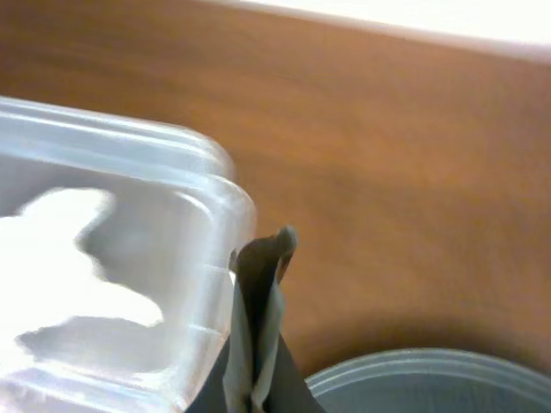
Q: How far back from the lens is the spot at <512, 138>? Use centimeters. No need to be exact. Spell it out.
A: Thirty-two centimetres.
Q: From where this photo was taken, how far away is the spot at <392, 306>? Use centimeters. No need to be exact. Spell it out.
A: Twenty-nine centimetres.
Q: What's the as-the-crow-flies distance from the spot at <357, 94> to the spot at <271, 373>? Use centimeters. No need to be exact. Spell it out.
A: Thirty centimetres.
Q: What is the depth value of the spot at <271, 373>? Use centimeters. No need to be exact. Spell it out.
A: Seven centimetres.
